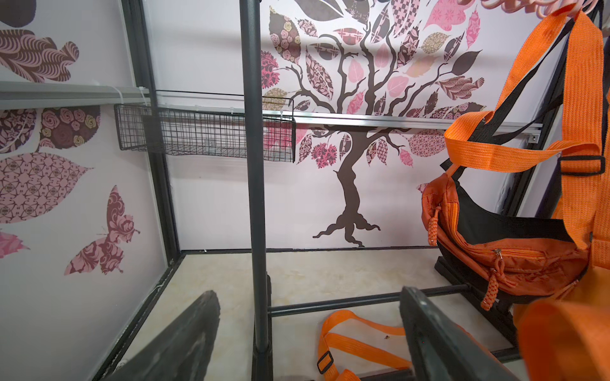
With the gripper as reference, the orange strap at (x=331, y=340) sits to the right.
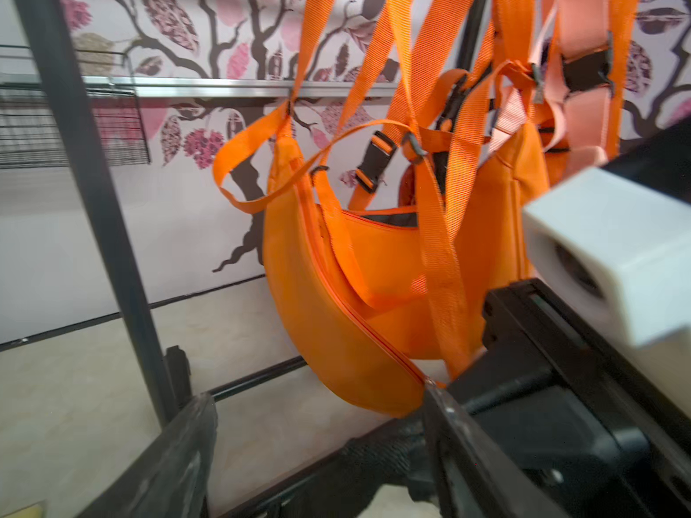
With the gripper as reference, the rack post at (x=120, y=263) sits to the left.
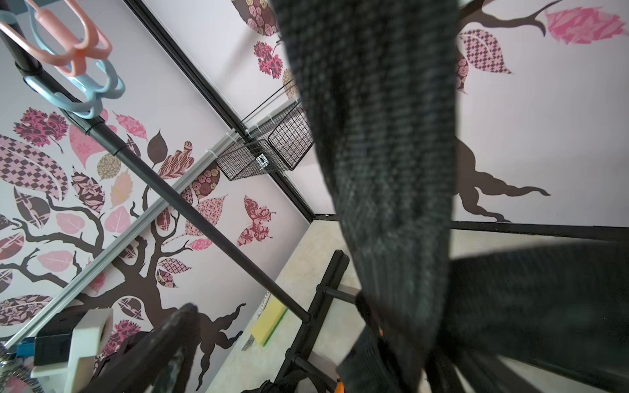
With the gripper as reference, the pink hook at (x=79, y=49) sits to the left.
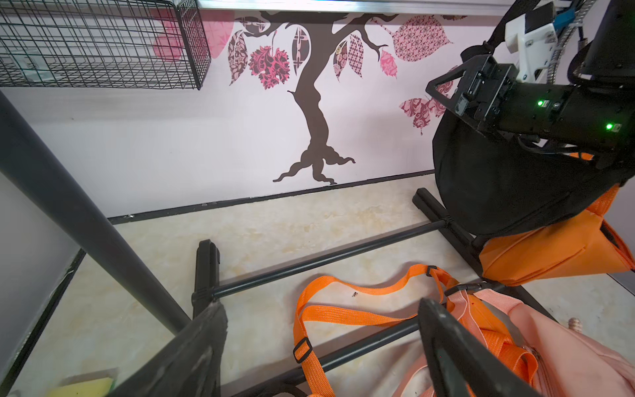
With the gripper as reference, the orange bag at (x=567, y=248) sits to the right.
